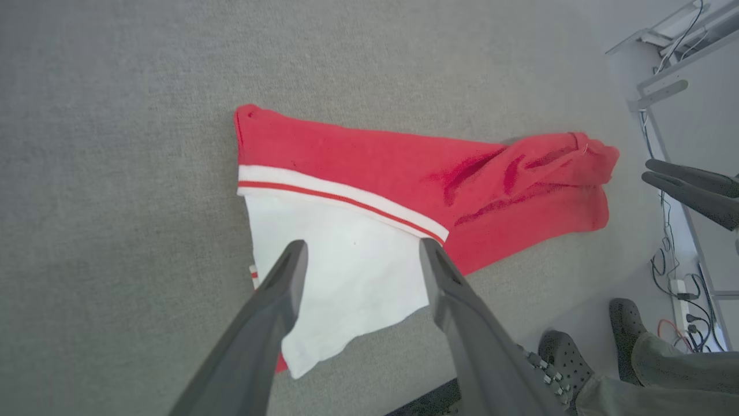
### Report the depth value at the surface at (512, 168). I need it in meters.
Approximately 0.278 m.

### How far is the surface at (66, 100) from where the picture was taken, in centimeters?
About 16.7 cm.

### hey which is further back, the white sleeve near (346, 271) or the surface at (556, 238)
Farther: the surface at (556, 238)

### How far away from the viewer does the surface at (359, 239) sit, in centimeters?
20.4 cm or so.

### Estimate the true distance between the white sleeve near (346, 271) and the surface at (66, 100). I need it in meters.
~0.210 m

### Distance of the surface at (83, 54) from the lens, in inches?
About 6.9 in.

